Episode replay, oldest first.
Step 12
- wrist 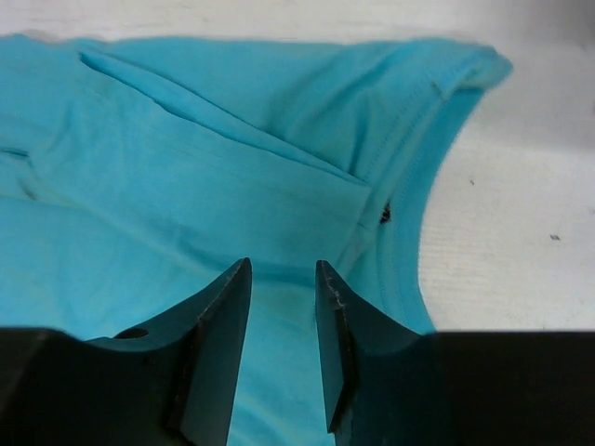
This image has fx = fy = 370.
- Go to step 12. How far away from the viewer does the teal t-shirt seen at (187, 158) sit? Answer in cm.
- 20.7 cm
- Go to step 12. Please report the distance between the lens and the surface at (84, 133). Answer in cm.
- 21.6 cm
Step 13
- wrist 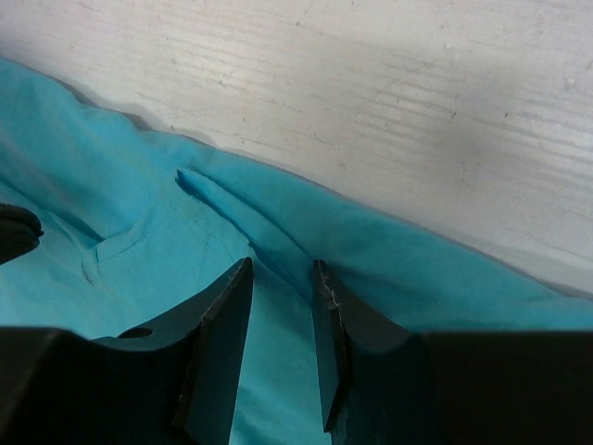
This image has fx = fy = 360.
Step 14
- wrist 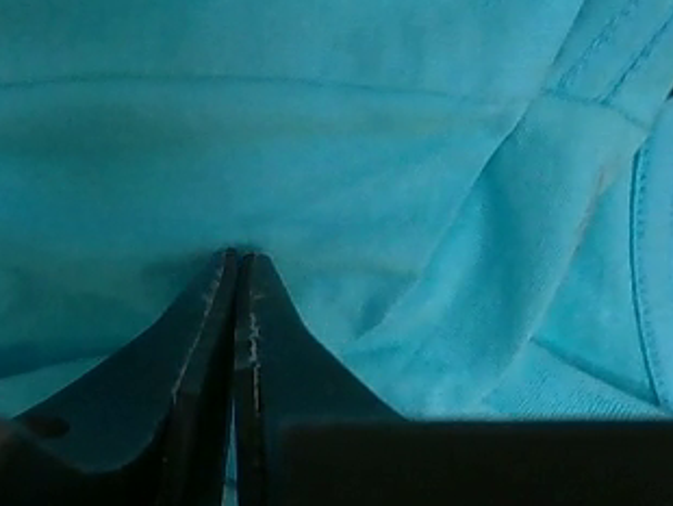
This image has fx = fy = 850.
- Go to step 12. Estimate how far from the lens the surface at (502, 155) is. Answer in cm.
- 18.1 cm
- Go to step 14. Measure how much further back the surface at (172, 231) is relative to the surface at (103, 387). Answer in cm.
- 5.5 cm
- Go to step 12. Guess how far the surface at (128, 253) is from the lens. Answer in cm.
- 23.2 cm
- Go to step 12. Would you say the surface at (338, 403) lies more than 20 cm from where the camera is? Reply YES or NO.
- NO
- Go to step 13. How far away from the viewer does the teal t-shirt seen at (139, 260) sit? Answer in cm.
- 17.8 cm
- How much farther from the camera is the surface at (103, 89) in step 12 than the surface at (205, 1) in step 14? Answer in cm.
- 7.5 cm
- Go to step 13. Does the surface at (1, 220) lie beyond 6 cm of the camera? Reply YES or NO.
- YES
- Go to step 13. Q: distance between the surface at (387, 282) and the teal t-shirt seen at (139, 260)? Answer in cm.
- 11.9 cm
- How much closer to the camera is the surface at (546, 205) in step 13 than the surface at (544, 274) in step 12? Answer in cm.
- 7.3 cm
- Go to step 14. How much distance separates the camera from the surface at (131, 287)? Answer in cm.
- 14.5 cm
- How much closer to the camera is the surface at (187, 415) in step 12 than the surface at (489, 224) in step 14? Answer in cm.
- 9.1 cm
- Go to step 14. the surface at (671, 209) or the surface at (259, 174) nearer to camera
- the surface at (259, 174)
